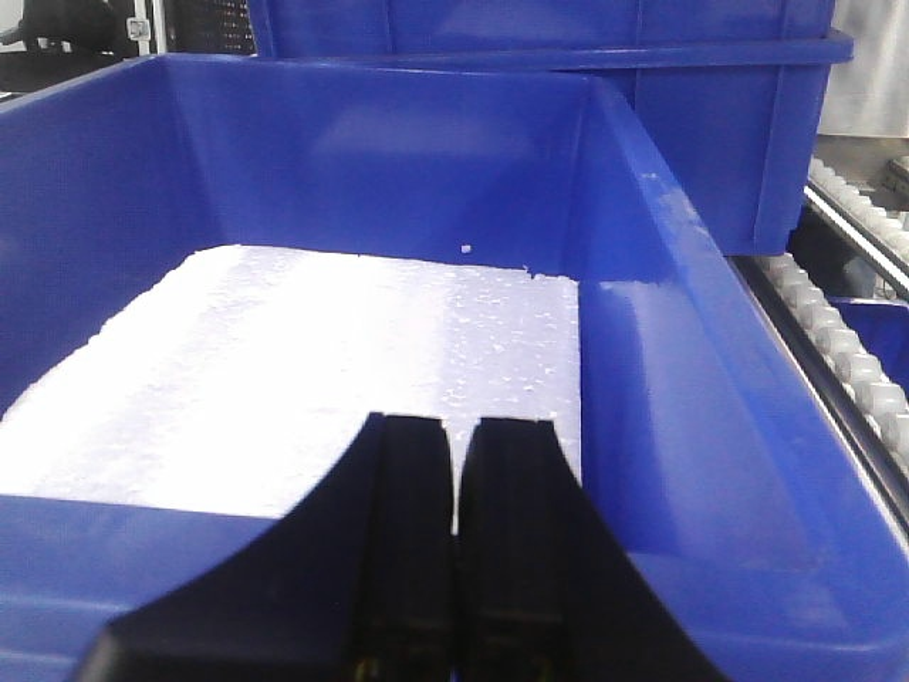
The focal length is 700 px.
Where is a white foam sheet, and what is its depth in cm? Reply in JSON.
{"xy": [216, 397], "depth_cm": 34.7}
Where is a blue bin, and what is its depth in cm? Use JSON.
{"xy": [139, 164], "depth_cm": 48.1}
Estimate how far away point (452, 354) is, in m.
0.390
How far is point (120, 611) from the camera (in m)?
0.098
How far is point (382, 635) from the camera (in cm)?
7.2
